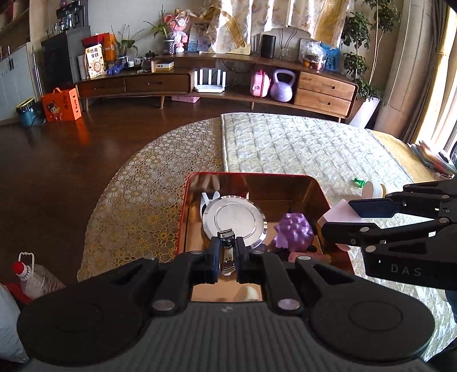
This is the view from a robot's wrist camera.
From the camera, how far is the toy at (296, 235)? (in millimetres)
235
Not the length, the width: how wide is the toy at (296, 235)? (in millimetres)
44
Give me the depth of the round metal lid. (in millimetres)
248
